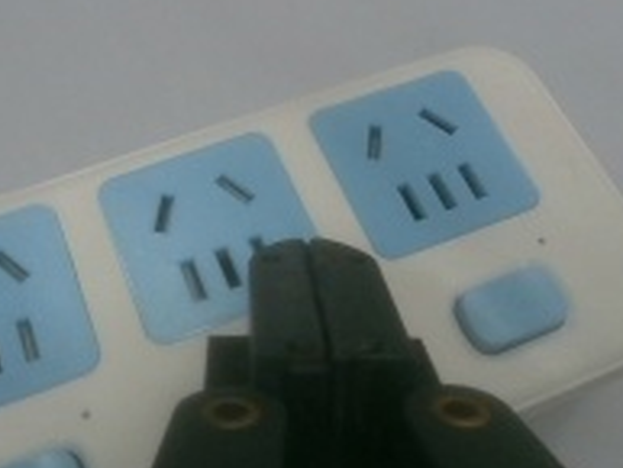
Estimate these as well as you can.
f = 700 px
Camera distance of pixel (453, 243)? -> 12.4 cm.
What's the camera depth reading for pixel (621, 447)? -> 15.0 cm.
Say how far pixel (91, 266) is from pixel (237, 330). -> 2.9 cm.
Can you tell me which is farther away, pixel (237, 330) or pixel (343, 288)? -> Pixel (237, 330).
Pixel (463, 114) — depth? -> 13.8 cm.
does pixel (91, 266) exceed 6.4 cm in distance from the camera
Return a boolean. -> True
